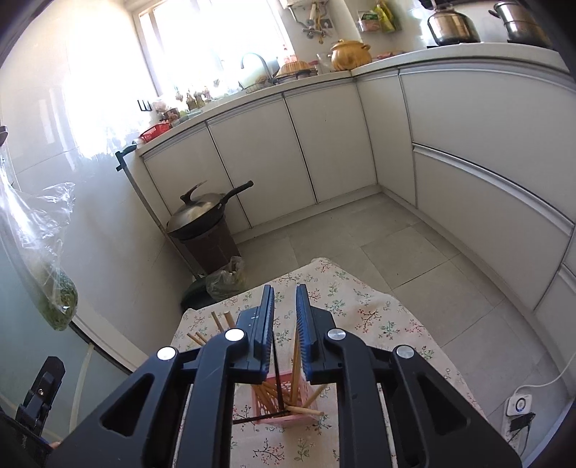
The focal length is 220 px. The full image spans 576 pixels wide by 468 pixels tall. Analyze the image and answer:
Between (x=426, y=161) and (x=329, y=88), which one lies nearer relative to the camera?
(x=426, y=161)

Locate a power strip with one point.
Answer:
[518,405]

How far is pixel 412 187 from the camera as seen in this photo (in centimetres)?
89.1

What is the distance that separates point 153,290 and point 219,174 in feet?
2.138

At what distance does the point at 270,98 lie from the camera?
0.922 metres

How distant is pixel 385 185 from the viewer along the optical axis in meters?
1.169

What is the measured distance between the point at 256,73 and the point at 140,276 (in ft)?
4.378

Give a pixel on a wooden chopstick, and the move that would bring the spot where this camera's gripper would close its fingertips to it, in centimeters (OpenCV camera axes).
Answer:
(294, 367), offset (1.3, 13.9, 13.4)

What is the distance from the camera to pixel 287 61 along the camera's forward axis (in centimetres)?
123.5

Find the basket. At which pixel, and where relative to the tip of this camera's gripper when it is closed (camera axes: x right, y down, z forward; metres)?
(265, 405), offset (-0.029, 0.205, 0.124)

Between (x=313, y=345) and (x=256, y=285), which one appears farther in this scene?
(x=256, y=285)

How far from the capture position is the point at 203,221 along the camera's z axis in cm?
88.7

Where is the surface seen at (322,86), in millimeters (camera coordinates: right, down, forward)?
(191, -765, 916)

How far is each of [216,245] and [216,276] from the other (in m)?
0.187

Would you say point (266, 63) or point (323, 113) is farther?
point (266, 63)

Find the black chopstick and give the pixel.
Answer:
(277, 372)

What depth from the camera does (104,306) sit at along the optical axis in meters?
0.484

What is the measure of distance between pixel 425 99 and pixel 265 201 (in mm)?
932

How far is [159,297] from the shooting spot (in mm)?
801

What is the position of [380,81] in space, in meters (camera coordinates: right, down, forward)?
(0.423, -0.686, 0.727)

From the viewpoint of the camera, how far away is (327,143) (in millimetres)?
1083
